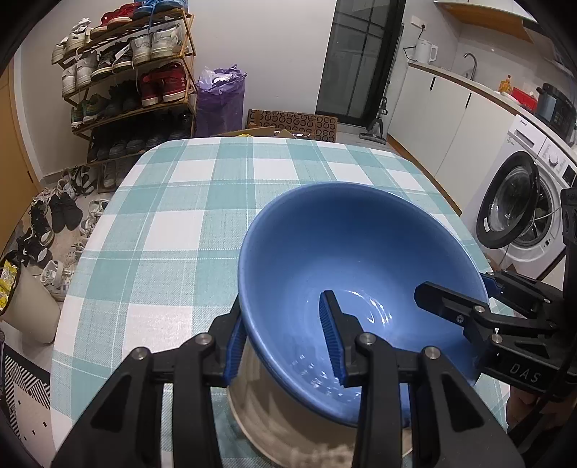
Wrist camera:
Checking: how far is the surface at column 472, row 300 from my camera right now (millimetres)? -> The surface at column 472, row 300 sits about 93 millimetres away.
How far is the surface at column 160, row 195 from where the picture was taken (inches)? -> Looks like 12.0 inches.
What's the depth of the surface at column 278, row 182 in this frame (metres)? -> About 0.358 metres.
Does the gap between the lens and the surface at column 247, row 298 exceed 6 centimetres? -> yes
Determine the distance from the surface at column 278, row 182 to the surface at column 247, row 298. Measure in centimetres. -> I get 29.3 centimetres.
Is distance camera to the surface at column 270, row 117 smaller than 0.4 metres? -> no
